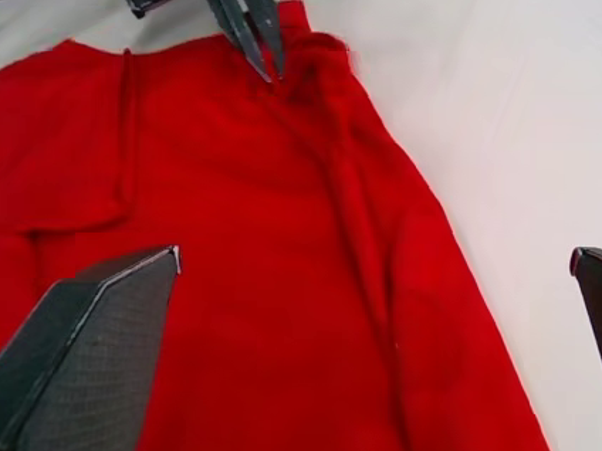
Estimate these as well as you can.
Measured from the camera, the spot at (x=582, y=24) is 0.311 m away.
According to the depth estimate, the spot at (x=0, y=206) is 0.253 m from the camera.
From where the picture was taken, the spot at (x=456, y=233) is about 0.239 m away.
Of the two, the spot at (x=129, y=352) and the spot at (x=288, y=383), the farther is the spot at (x=288, y=383).
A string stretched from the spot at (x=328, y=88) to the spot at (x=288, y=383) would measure 0.150 m.
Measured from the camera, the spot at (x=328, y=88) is 0.279 m away.
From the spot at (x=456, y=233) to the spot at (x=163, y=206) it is 0.130 m.
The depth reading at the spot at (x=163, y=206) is 0.253 m.
